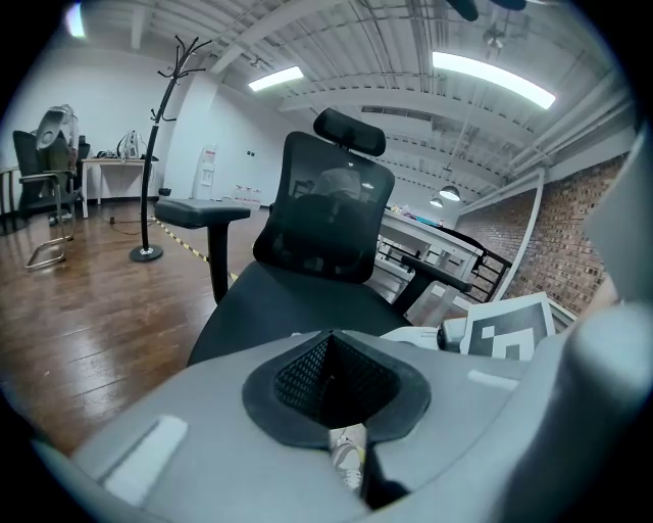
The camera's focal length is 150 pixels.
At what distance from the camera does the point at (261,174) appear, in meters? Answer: 3.581 meters.
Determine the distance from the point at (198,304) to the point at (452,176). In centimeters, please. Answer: 610.5 centimeters.
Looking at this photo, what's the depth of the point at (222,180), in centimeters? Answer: 281.1 centimeters.
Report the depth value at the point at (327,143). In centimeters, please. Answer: 58.6 centimeters.
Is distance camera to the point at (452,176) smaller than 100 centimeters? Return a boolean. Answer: False
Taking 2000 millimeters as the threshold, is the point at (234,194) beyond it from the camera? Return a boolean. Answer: True
